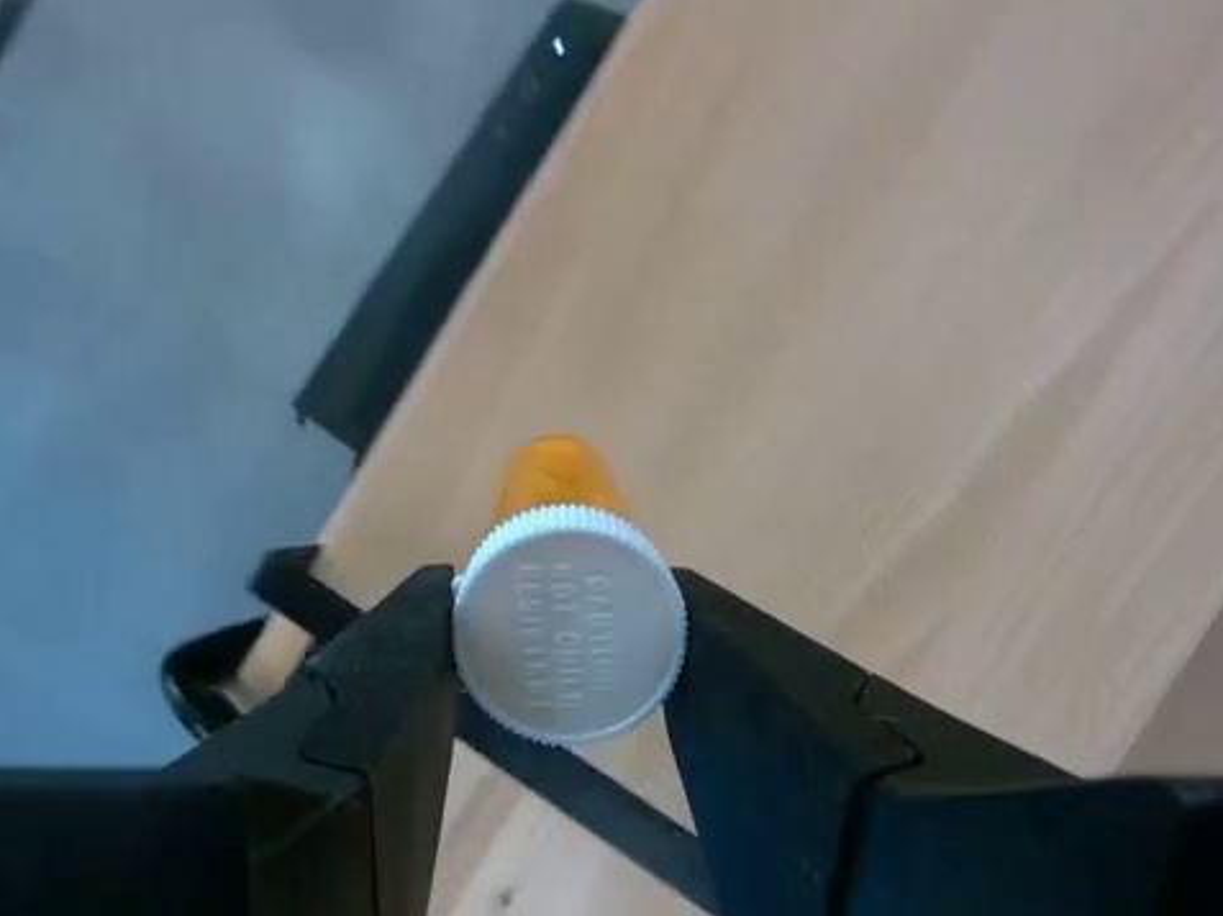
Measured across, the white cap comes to 2.4 centimetres.
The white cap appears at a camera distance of 8.8 centimetres.
